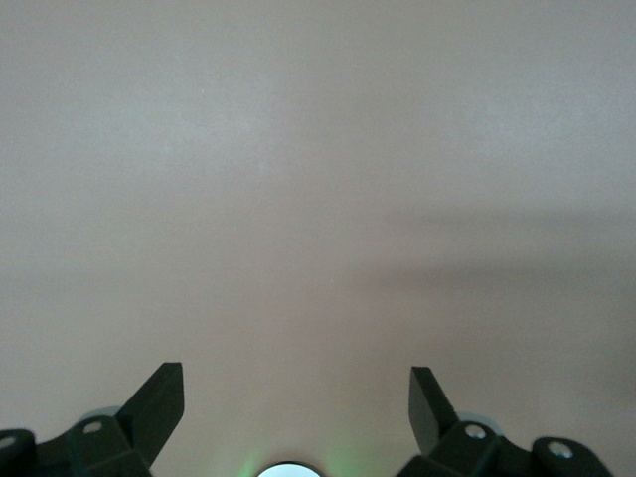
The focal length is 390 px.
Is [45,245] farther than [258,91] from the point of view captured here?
Yes

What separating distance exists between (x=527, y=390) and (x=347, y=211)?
434 mm

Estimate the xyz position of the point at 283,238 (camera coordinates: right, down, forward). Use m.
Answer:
(-0.059, -0.006, 0.607)

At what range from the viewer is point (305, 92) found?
0.56 m

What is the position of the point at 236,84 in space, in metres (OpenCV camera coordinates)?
(-0.125, -0.232, 0.564)

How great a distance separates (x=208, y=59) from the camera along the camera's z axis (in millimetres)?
558

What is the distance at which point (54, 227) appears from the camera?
24.02 inches

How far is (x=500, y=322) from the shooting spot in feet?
2.06

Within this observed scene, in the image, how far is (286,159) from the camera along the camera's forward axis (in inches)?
22.99

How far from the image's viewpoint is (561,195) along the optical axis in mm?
587

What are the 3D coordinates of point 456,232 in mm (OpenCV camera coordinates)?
(212, -17, 601)

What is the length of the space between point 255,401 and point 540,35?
721mm

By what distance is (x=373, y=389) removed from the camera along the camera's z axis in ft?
2.15

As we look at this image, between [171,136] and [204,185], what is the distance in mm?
87

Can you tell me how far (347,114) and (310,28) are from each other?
0.13 meters

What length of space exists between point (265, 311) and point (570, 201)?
509 millimetres

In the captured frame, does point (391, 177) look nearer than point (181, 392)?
No

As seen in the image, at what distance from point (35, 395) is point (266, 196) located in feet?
1.77

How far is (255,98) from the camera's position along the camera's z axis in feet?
1.86

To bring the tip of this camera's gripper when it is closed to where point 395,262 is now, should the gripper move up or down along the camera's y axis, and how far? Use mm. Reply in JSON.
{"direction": "up", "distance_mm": 30}

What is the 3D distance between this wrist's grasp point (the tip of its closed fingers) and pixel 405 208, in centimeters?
46.8

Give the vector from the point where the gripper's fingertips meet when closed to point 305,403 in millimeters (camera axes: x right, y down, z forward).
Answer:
(-16, 216, 498)

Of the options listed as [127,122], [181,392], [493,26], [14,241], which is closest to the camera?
[181,392]

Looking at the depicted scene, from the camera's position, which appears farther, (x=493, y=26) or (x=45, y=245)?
(x=45, y=245)

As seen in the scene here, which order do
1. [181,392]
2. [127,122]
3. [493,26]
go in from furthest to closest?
[127,122] > [493,26] > [181,392]

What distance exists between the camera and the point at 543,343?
63.3cm

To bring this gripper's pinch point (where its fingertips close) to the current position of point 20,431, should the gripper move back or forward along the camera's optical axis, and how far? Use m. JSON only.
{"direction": "back", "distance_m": 0.062}
